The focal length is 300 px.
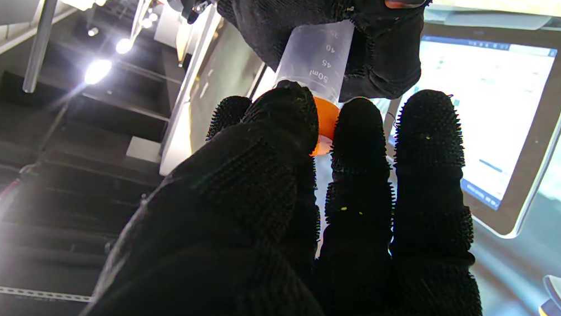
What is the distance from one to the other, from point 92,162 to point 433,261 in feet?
12.62

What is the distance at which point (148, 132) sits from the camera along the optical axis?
4.07 metres

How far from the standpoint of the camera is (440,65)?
0.75m

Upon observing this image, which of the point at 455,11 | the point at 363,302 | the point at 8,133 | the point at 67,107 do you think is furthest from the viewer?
the point at 67,107

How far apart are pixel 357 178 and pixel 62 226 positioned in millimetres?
3027

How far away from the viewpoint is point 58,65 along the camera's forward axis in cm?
372.1

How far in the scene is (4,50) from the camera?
3.37 meters

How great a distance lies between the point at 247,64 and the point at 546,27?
47.81 inches

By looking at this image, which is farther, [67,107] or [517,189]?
[67,107]

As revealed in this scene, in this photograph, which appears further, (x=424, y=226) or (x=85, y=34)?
(x=85, y=34)

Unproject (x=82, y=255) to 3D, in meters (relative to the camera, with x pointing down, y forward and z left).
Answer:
(0.749, 2.296, 1.520)

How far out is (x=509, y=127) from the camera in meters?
0.58

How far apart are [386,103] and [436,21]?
239mm

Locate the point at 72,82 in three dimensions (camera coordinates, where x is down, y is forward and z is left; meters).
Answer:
(-0.952, 3.792, 2.625)

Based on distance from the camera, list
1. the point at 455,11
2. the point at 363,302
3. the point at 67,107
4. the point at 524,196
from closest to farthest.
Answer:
the point at 363,302 → the point at 524,196 → the point at 455,11 → the point at 67,107

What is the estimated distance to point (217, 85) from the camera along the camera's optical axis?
188.9 cm

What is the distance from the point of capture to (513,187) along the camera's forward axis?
1.798ft

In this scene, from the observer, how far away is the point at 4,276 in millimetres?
1943

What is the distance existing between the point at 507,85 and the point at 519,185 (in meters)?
0.20

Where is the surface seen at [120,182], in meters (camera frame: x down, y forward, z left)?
(0.256, 3.197, 1.692)

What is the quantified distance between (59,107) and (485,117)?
14.545 feet

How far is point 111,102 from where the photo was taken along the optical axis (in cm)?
384.5

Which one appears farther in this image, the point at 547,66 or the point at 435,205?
the point at 547,66
